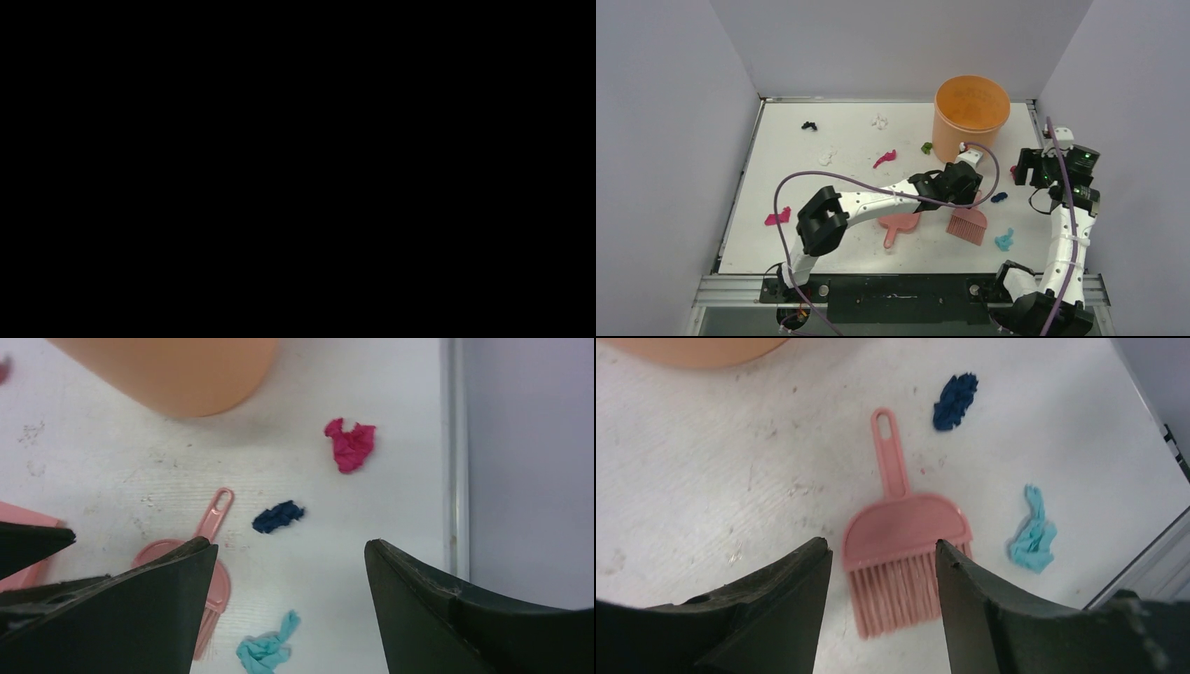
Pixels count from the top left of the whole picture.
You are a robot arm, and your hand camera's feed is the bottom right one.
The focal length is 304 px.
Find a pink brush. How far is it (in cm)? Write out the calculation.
Pixel: (904, 527)
Edges: (877, 409), (923, 622)
Apparent size = √((923 − 877)² + (622 − 409)²) = 218 px
True size ≈ 19.5 cm
Distance from the camera = focal length × true size ÷ apparent size = 304 × 19.5 ÷ 218 = 27.2 cm
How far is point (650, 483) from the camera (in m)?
0.231
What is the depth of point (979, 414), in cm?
29.0
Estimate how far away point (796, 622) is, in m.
0.099
